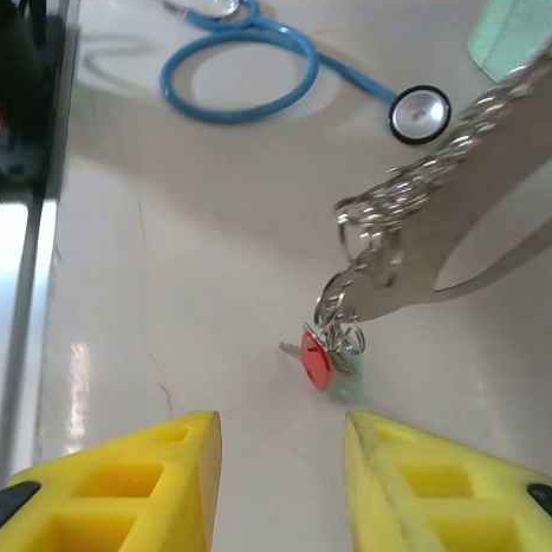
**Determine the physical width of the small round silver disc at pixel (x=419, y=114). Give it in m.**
about 0.043m

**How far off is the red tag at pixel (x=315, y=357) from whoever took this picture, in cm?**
about 24.1cm

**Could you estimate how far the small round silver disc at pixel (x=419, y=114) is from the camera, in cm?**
about 34.9cm

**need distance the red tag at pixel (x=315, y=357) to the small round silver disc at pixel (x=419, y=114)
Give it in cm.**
about 21.4cm

